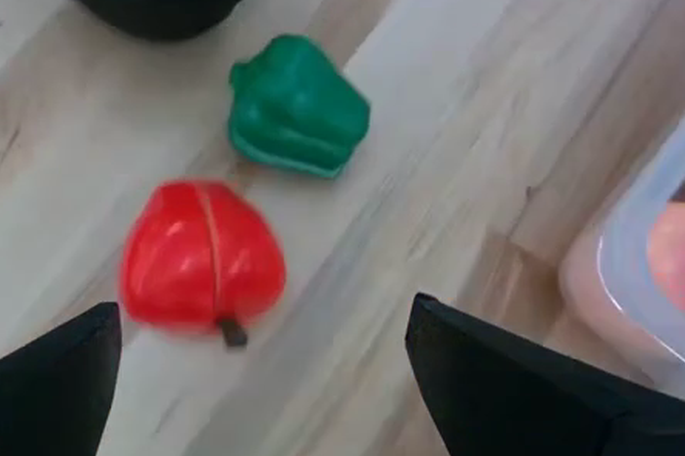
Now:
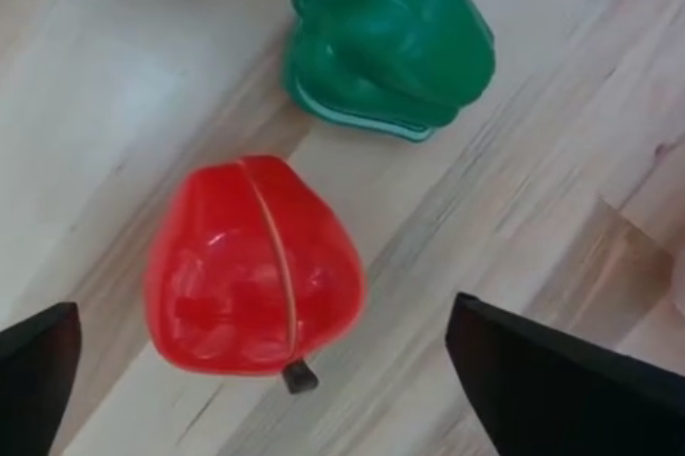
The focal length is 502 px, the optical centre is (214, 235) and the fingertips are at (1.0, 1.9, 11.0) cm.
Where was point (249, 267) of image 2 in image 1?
[191, 251]
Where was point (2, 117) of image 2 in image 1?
[37, 176]
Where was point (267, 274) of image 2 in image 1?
[203, 251]
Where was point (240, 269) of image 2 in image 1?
[184, 248]
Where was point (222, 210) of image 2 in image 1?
[176, 212]
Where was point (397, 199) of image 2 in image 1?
[328, 230]
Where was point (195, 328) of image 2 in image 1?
[150, 292]
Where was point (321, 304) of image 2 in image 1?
[245, 277]
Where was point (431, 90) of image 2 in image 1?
[326, 132]
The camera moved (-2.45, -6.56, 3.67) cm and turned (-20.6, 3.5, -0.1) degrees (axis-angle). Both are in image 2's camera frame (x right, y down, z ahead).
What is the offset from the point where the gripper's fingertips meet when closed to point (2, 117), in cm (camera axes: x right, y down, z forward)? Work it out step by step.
In image 1: (37, 176)
Lens distortion: small
With the camera's turn undone = (37, 176) rotated by (20.6, -3.5, 0.1) degrees = (-22, -29)
Parallax in y = -29 − 117 = -146 px
Pixels from centre = -29 − 235 = -264 px
Depth = (focal length × move down − pixels from centre × move ahead) / parallax = (502 × (-6.56) − (-264) × 3.67) / (-146) = (-3293.12 − (-968.88)) / (-146) = -2324.24 / (-146) = 15.9 cm
Right of the camera = (x − centre x) × depth / focal length = (2 − 214) × 15.9 / 502 = -6.7 cm
Down from the camera = (y − centre y) × depth / focal length = (117 − 235) × 15.9 / 502 = -3.7 cm
Offset = (right, down, depth) − fingertips = (-6.7, -3.7, 15.9) − (1.0, 1.9, 11.0) = (-7.7, -5.6, 4.9) cm
Between the fingers? no
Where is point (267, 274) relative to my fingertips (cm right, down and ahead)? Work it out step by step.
In image 1: (203, 251)
Lens distortion: small
With the camera's turn undone = (203, 251) rotated by (20.6, -3.5, 0.1) degrees = (171, 64)
Parallax in y = 64 − 274 = -210 px
Pixels from centre = 64 − 235 = -171 px
Depth = (focal length × move down − pixels from centre × move ahead) / parallax = (502 × (-6.56) − (-171) × 3.67) / (-210) = (-3293.12 − (-627.57)) / (-210) = -2665.55 / (-210) = 12.7 cm
Right of the camera = (x − centre x) × depth / focal length = (267 − 214) × 12.7 / 502 = 1.3 cm
Down from the camera = (y − centre y) × depth / focal length = (274 − 235) × 12.7 / 502 = 1.0 cm
Offset = (right, down, depth) − fingertips = (1.3, 1.0, 12.7) − (1.0, 1.9, 11.0) = (0.3, -0.9, 1.7) cm
Between the fingers? no
